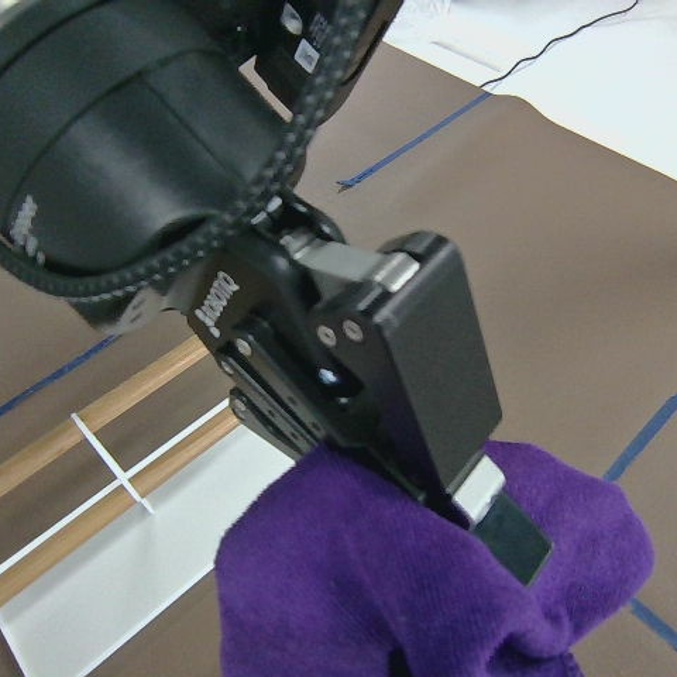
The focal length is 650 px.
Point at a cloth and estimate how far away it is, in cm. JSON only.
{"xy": [387, 607], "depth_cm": 14.2}
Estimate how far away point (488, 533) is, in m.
0.154
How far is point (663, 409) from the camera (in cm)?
52.2
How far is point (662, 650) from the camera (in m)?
0.415
